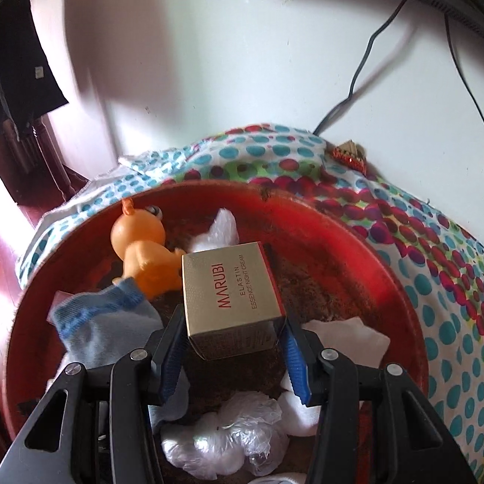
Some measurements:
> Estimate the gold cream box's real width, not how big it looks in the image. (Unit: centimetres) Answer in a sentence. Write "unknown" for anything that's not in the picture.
I'd estimate 4.4 cm.
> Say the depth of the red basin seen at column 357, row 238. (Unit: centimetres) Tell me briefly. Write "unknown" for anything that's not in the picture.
Roughly 17.5 cm from the viewpoint.
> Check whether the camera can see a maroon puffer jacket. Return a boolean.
false
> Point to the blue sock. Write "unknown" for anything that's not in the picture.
column 104, row 324
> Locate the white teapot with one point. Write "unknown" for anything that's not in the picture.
unknown
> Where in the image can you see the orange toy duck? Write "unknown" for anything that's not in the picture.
column 143, row 250
